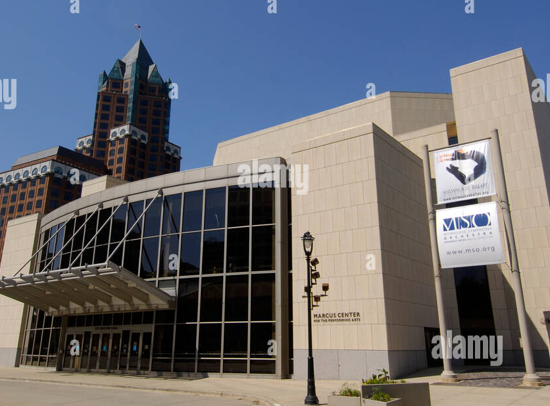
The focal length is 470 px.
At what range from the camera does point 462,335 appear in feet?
98.2

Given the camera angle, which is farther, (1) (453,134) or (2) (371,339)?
(1) (453,134)

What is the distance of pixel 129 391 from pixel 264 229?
1090 centimetres

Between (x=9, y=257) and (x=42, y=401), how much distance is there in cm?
3067

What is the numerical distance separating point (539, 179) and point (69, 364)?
33281 millimetres

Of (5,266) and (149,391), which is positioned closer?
(149,391)

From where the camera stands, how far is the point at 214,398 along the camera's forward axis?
1925 cm

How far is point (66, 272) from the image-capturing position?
26.8 meters

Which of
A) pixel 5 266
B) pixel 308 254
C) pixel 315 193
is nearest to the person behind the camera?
pixel 308 254

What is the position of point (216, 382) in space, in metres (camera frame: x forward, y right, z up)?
(23.17, -2.91, -8.97)

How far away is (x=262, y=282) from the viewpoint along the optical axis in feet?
85.2

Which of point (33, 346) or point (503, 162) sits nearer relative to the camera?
point (503, 162)

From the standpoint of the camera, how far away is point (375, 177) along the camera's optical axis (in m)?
24.3

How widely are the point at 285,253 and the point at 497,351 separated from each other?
14.9 meters

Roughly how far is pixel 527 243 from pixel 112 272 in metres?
24.3

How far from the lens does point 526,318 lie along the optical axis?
20650mm

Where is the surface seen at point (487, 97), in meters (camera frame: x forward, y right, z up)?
(31.70, 14.40, 7.11)

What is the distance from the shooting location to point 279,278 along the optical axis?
25.7 metres

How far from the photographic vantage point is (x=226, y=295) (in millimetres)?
26339

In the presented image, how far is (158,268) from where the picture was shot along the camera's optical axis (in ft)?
94.5

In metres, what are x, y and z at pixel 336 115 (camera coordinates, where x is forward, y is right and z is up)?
(39.45, 5.19, 7.37)

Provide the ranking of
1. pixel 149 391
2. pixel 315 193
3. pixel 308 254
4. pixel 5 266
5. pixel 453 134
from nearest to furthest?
pixel 308 254, pixel 149 391, pixel 315 193, pixel 453 134, pixel 5 266

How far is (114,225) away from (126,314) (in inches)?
251
